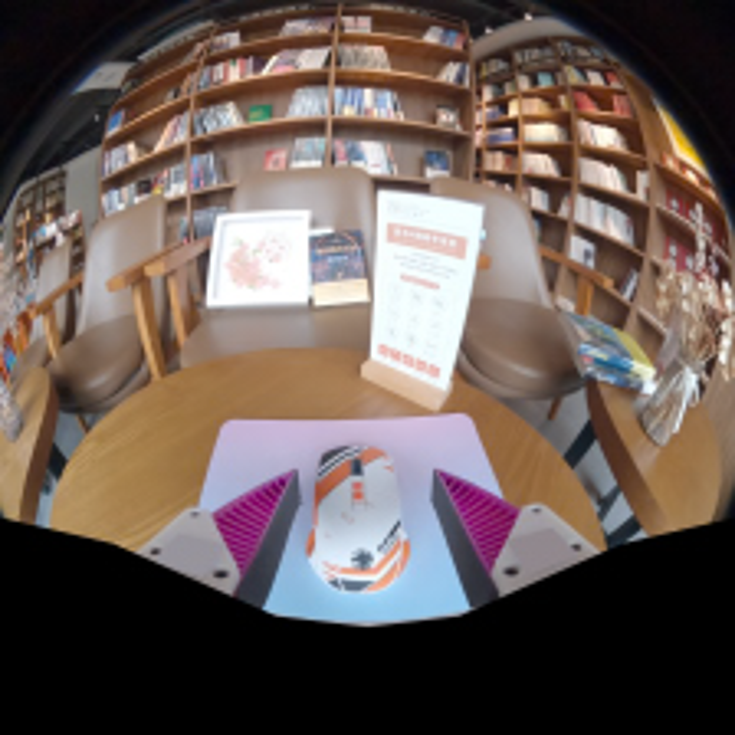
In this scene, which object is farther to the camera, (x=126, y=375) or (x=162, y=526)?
(x=126, y=375)

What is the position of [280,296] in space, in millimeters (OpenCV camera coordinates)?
(-230, -183, 722)

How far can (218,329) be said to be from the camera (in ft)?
2.023

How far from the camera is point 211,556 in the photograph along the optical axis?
6.8 centimetres

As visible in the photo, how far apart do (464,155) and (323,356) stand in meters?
1.812

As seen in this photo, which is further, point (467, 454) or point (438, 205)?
point (467, 454)

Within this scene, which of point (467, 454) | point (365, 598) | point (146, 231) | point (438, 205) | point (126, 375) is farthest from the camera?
point (146, 231)

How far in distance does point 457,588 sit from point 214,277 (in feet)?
2.688

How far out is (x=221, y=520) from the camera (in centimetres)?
9.4

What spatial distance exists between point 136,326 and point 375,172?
142.0 cm

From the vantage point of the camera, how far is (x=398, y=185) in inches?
64.33

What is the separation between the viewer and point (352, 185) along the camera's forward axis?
2.422ft

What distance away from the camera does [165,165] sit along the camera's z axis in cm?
117.2

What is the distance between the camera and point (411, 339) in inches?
11.76

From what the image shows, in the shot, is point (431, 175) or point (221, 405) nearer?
point (221, 405)

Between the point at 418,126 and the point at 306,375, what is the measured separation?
5.565ft

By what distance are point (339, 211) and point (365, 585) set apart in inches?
33.77

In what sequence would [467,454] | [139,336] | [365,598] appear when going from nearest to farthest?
[365,598], [467,454], [139,336]

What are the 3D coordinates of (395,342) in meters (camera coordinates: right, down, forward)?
(0.030, -0.026, 0.314)

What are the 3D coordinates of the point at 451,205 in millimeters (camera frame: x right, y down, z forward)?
(69, -133, 204)

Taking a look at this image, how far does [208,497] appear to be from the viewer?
0.647ft

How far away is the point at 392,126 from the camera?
126.2 centimetres

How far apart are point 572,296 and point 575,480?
2.540 meters
